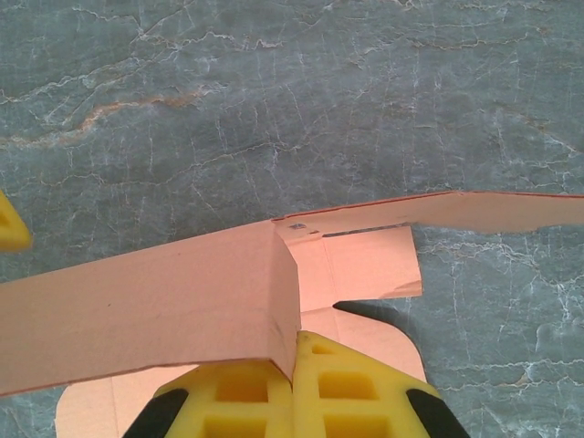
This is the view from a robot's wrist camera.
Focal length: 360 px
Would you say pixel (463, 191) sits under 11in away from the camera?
yes
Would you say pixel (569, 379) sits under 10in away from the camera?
yes
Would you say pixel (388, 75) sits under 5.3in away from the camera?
no
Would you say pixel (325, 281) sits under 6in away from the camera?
no
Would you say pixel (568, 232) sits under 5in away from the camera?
no
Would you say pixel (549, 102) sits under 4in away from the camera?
no
